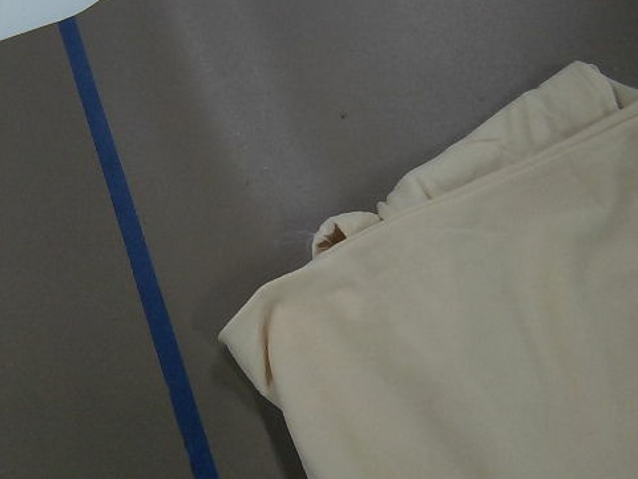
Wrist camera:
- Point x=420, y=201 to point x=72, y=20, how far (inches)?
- ~8.6 inches
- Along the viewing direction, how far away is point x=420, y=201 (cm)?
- ~29.7 centimetres
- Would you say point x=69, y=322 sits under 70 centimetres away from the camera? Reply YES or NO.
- YES
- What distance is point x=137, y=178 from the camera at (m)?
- ~0.310 metres
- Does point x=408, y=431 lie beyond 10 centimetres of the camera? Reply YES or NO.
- YES
